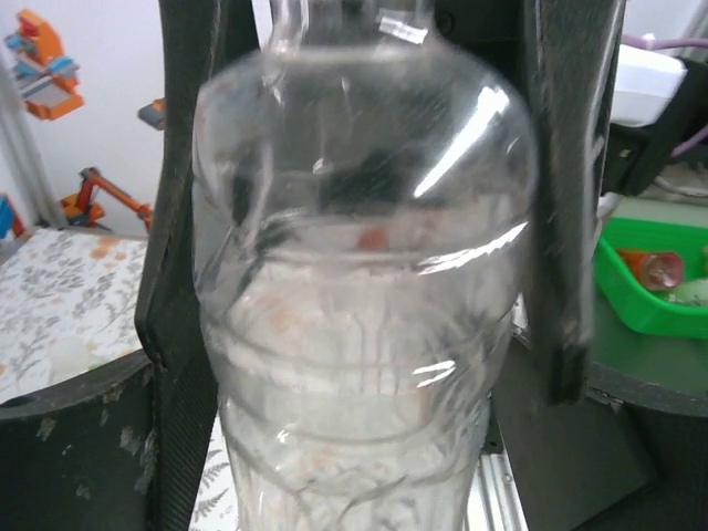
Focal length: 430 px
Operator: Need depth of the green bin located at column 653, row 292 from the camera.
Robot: 70.6 cm
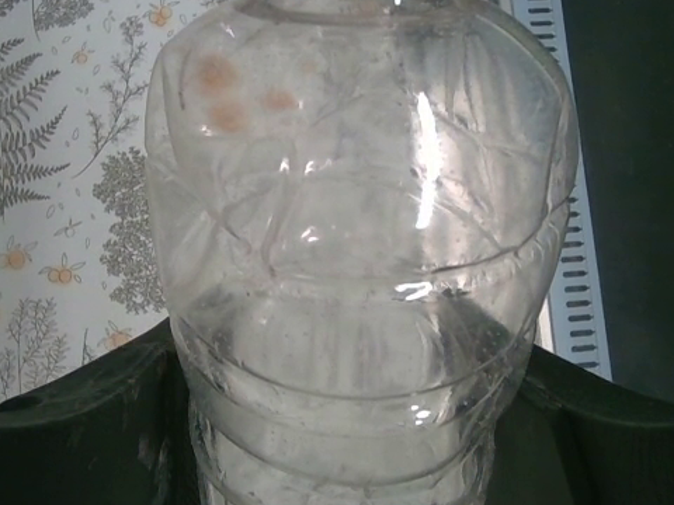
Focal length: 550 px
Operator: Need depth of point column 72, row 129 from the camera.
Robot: 39.9 cm
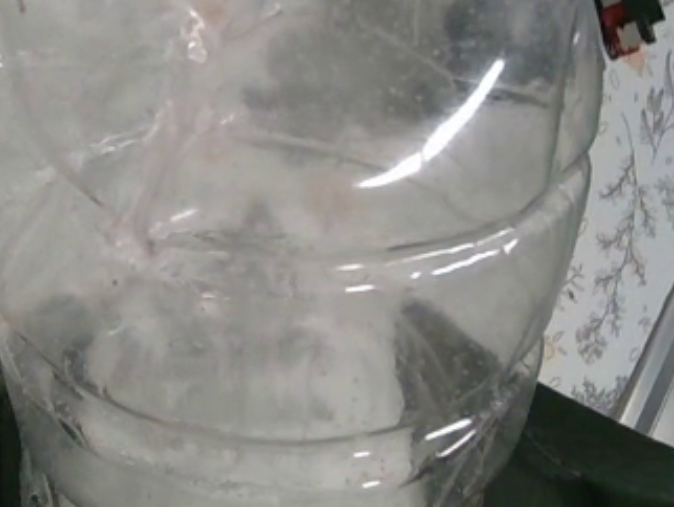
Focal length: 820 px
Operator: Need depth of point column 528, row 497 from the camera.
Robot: 8.5 cm
